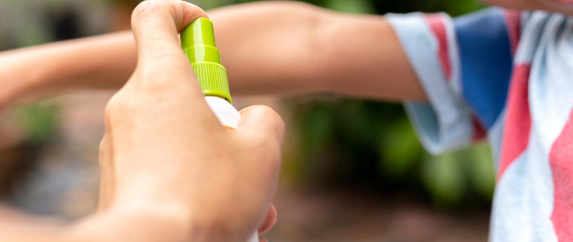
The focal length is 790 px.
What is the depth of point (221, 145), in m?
0.38
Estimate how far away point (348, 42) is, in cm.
62.8
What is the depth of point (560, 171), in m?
0.51
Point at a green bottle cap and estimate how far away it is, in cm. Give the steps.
Location: (206, 58)
Edge pixels: (192, 21), (230, 102)
Size in the image = √((230 − 192)² + (102 − 21)²) = 89 px
Actual size ≈ 4.8 cm
Distance = focal length × actual size / size in the image = 790 × 4.8 / 89 = 42.6 cm
